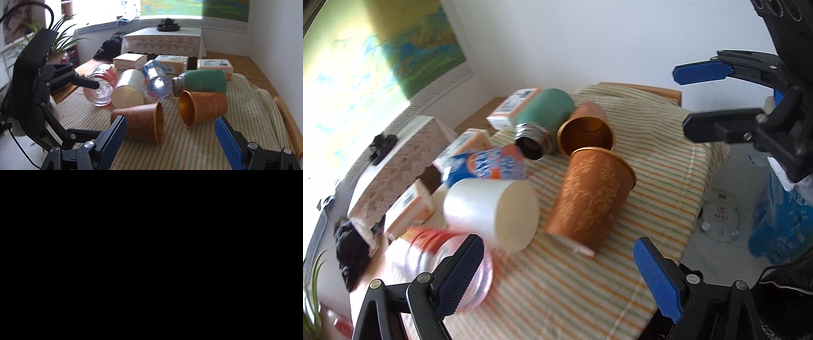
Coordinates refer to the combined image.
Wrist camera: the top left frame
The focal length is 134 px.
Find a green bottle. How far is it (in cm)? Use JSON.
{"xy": [202, 80], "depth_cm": 29.4}
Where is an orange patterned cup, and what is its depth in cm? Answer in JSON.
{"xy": [141, 122], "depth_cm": 19.4}
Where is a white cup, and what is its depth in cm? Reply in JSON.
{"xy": [128, 89], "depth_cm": 26.2}
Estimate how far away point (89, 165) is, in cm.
5.0
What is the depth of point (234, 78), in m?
0.421
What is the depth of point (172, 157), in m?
0.197
